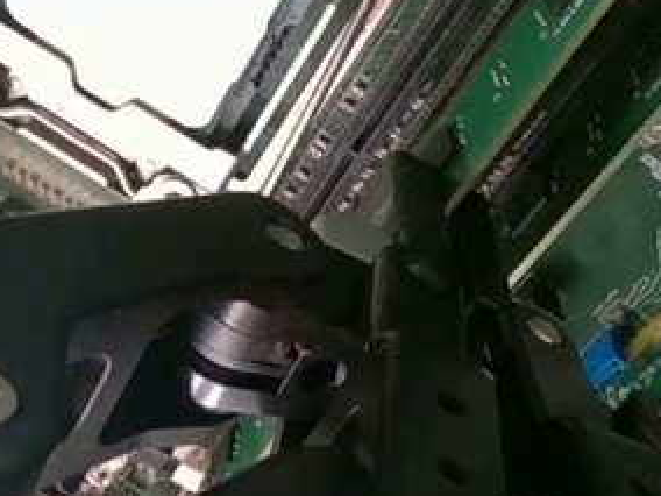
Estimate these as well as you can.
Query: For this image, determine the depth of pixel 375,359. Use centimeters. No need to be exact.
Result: 10 cm
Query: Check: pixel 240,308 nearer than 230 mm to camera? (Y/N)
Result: Y
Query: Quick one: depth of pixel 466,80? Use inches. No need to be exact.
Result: 7 in
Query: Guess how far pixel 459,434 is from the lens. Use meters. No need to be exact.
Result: 0.09 m
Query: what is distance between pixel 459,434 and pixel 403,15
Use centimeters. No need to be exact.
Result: 10 cm
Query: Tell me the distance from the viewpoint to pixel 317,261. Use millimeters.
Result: 120 mm
